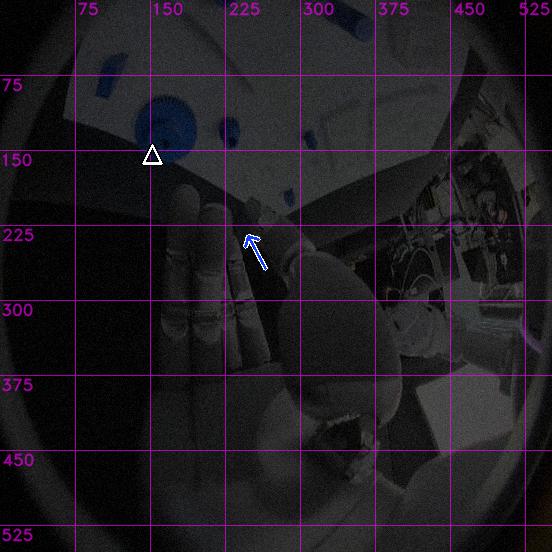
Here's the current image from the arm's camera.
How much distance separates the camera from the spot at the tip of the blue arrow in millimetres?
417 mm.
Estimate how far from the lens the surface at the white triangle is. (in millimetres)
104 mm.
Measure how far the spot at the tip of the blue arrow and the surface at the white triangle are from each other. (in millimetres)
317 mm.
